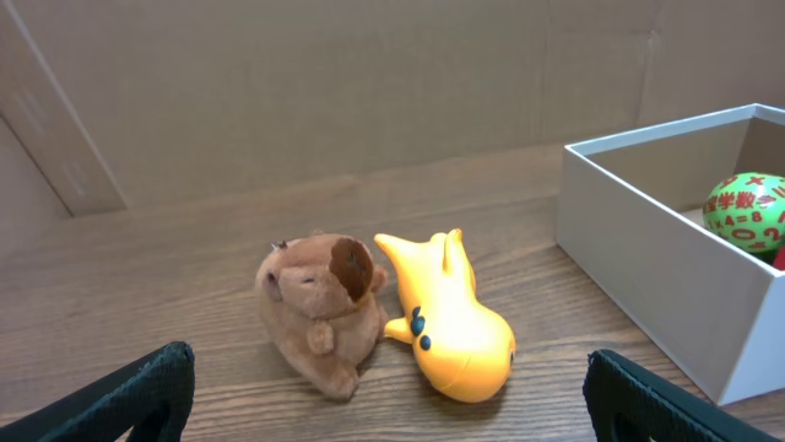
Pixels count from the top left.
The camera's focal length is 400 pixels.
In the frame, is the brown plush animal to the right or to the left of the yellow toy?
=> left
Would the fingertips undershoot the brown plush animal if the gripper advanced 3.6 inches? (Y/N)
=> Y
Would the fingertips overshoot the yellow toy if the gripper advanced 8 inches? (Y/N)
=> Y
